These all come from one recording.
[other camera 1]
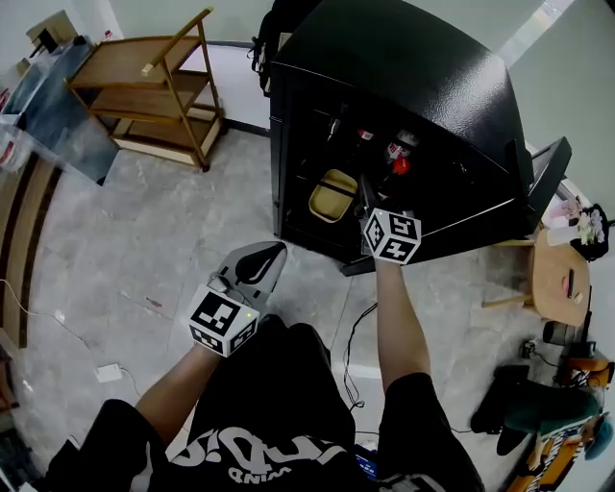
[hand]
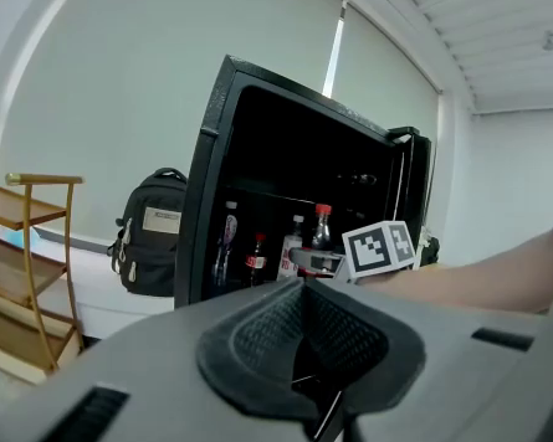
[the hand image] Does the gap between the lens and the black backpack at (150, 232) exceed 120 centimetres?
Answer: No
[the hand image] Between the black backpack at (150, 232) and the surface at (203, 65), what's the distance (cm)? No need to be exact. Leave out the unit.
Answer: 83
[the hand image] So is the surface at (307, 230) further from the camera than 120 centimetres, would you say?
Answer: No
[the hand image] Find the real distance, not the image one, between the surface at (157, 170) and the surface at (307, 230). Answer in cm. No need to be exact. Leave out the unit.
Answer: 66
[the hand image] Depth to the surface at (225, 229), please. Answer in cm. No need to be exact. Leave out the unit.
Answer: 50
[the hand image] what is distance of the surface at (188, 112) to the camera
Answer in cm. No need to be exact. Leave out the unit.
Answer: 79
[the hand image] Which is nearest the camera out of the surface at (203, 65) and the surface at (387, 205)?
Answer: surface at (387, 205)
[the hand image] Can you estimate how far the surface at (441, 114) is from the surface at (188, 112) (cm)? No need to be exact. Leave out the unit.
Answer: 288
